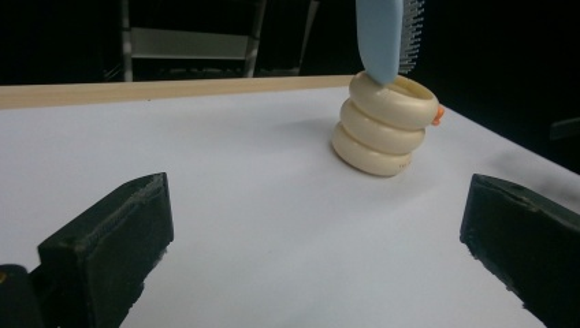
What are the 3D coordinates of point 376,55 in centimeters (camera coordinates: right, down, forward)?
(8.4, -10.3, 28.1)

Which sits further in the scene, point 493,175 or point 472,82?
point 472,82

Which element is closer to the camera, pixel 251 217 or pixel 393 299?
pixel 393 299

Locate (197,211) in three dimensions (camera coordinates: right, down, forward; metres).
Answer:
(-0.072, 0.038, 0.234)

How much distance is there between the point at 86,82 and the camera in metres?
1.255

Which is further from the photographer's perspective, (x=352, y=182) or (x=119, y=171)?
(x=352, y=182)

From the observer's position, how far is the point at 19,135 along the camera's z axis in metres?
0.253

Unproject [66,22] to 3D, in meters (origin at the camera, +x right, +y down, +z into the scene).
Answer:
(-0.826, -0.525, 1.092)

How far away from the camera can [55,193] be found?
21.1 centimetres

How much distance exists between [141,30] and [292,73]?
1.353 metres

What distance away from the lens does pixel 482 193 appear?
8.0 centimetres

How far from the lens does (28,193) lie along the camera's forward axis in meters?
0.208

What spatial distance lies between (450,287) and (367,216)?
88 millimetres

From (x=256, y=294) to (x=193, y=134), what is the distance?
0.195 metres

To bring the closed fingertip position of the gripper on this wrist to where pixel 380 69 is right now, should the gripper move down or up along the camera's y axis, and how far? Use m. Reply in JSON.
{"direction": "up", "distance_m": 0.098}

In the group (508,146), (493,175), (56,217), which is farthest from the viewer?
(508,146)

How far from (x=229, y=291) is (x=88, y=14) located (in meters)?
1.336

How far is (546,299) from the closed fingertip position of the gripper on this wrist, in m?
0.070

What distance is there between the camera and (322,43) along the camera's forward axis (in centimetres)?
169.5

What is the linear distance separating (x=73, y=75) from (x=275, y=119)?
48.65 inches

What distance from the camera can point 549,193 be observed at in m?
0.437

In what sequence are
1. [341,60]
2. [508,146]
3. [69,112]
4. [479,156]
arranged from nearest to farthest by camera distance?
1. [69,112]
2. [479,156]
3. [508,146]
4. [341,60]

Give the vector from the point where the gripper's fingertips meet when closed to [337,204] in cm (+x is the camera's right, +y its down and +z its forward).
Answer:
(3.6, 3.3, 17.5)

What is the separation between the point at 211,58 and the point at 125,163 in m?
1.646

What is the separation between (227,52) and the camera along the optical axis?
1789 millimetres

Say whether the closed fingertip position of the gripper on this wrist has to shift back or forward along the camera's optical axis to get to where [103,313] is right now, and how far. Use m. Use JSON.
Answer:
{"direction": "back", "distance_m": 0.055}

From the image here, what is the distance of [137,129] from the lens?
305 millimetres
